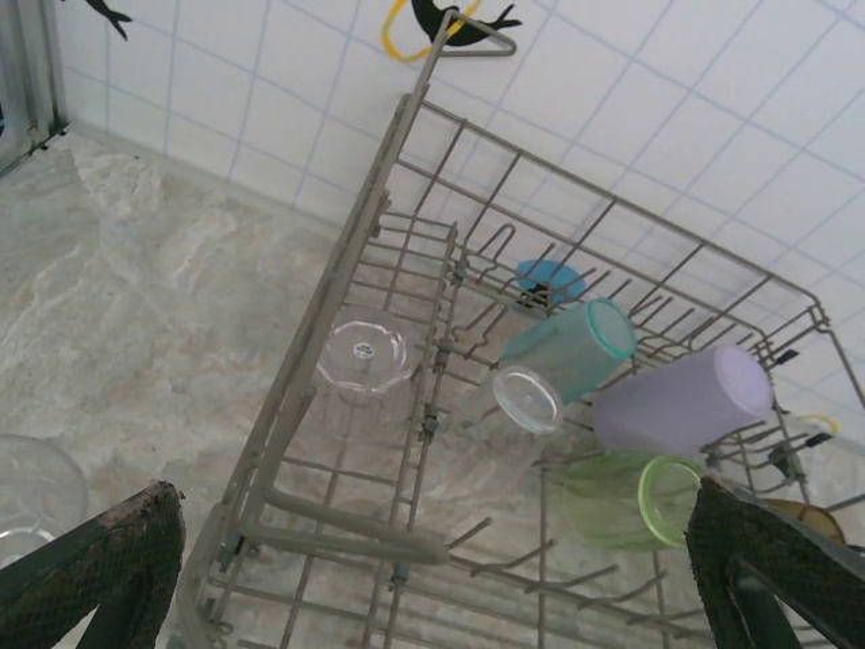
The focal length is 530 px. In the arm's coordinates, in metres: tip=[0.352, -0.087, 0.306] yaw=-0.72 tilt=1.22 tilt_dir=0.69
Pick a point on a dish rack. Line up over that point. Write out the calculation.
Dish rack: pixel (292, 567)
Where the gripper would land: below the picture
Gap right in the picture ~ 0.024 m
Gap up in the picture ~ 0.073 m
Picture right, in the arm's axes = (cos(yaw), sin(yaw)) = (cos(-0.72), sin(-0.72)) = (0.752, -0.659)
Picture up, in the arm's axes = (-sin(yaw), cos(yaw)) = (0.659, 0.752)
Move = gap right * picture right + gap up * picture up = 0.024 * (0.752, -0.659) + 0.073 * (0.659, 0.752) = (0.066, 0.039) m
Goal = tip + move = (0.352, -0.087) + (0.066, 0.039) = (0.418, -0.048) m
Distance to move = sqrt(0.066**2 + 0.039**2) = 0.077 m
Lined up to begin with (within 0.02 m)? 0.077 >= 0.02, so no
